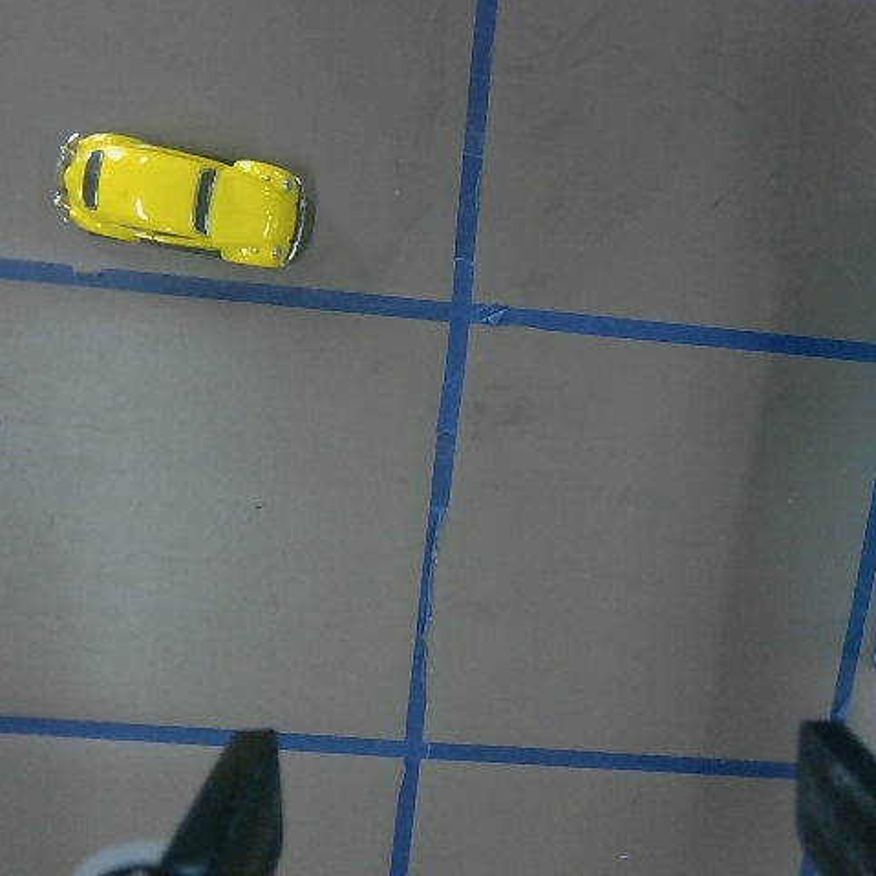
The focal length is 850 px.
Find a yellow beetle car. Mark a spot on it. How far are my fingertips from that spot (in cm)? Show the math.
Where the fingertips would meet: pixel (534, 749), depth ≈ 16.0 cm
Yellow beetle car: pixel (127, 189), depth ≈ 38.0 cm
Forward = object depth - fingertip depth = 38.0 - 16.0 = 22.0 cm
Right of the fingertips ≈ -16.8 cm
Down from the fingertips ≈ -16.9 cm
Total distance = √(forward² + right² + down²) = √(22.0² + (-16.8)² + (-16.9)²) = 32.4 cm
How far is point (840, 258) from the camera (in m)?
0.439
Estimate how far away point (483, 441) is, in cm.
44.3
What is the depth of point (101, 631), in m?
0.447
